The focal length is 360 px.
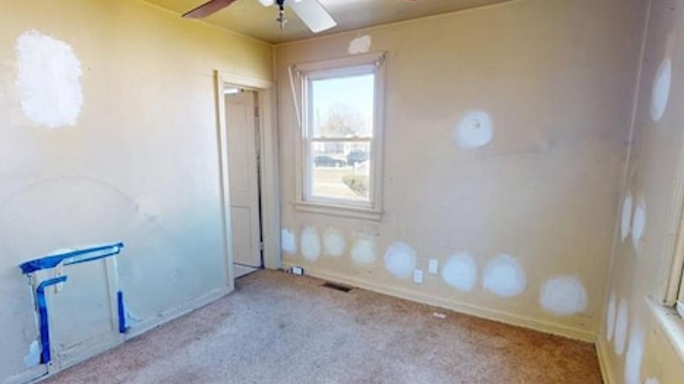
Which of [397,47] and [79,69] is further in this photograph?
[397,47]

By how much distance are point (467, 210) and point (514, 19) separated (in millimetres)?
1444

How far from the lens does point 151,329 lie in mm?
2830

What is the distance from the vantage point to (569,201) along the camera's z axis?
2634 millimetres

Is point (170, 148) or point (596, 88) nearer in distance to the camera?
point (596, 88)

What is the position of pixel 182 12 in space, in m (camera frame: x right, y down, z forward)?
(-1.24, -1.39, 2.90)

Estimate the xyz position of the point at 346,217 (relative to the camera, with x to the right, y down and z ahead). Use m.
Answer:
(0.05, 0.26, 3.66)

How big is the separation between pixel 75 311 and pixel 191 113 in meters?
1.67

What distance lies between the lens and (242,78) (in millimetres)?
3497

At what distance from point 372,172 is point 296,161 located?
90 cm

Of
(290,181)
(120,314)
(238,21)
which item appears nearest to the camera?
(120,314)

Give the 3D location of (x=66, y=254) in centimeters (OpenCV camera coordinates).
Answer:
(-176, 40, 232)

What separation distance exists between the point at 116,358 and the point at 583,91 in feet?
12.0

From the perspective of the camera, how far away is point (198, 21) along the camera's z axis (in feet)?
9.92

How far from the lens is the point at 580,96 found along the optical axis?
8.31 ft

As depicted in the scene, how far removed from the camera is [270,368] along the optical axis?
7.61 feet

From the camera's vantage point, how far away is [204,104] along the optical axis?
10.3 feet

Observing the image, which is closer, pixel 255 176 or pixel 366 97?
pixel 366 97

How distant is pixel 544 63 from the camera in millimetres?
2621

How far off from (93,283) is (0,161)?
93 centimetres

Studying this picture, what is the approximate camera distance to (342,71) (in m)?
3.49

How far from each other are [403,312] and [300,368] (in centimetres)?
113

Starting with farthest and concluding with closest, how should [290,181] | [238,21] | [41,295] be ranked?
[290,181] > [238,21] > [41,295]
